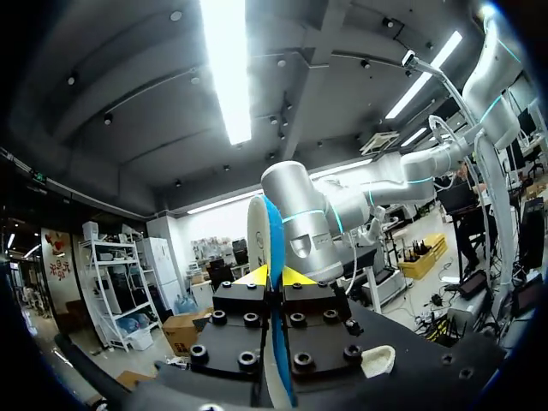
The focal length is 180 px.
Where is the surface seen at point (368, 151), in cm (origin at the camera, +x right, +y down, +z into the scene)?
(294.0, -158.7, 506.1)

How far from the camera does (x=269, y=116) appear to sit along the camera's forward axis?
3.233 m

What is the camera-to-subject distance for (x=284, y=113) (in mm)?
3196

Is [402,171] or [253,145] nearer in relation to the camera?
[402,171]

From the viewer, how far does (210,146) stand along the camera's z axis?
137.30 inches

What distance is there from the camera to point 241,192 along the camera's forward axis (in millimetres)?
4792

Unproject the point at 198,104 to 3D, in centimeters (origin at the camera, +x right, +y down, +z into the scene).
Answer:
(-119.4, -149.5, 231.6)

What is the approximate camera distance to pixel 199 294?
338.8 centimetres

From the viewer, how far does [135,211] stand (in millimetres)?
3395

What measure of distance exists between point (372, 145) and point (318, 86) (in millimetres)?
3077

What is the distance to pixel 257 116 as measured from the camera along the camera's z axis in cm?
315.7

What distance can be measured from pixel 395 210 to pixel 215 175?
5739mm

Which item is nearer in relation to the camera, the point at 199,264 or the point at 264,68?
the point at 264,68

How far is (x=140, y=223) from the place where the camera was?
3.917m

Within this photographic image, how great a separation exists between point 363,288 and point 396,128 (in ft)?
16.736

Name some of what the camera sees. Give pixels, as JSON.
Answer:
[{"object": "insole", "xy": [266, 235]}]

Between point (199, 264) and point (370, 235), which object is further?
point (199, 264)

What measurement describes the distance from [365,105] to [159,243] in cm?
602.9
